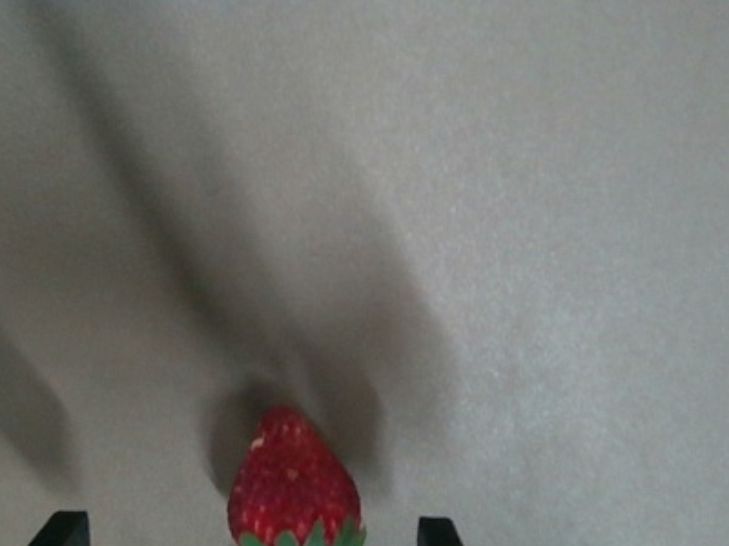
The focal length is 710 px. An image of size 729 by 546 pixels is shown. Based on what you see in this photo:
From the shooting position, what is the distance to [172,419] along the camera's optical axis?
0.533 ft

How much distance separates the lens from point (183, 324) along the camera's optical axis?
0.16m

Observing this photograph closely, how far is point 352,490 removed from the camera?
0.512ft

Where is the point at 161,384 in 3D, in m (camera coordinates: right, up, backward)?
(-0.047, -0.026, -0.160)

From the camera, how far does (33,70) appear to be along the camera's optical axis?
5.57 inches

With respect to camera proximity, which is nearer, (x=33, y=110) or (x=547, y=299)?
(x=33, y=110)

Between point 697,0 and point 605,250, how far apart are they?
5.3 cm

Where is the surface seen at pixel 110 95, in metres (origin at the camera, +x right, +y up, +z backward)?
(-0.053, 0.037, -0.144)

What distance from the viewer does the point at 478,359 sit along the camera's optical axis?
167 millimetres

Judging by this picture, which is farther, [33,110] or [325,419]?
[325,419]

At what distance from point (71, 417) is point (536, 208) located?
117 mm

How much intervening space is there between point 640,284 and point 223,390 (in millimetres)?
98

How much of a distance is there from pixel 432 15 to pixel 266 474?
0.10 meters

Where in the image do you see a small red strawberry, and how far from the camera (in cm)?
(294,494), 14.5 cm

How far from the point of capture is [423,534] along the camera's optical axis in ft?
0.47

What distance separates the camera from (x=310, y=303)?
0.523ft

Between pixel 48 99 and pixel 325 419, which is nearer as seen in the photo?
pixel 48 99

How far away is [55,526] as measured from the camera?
0.14m
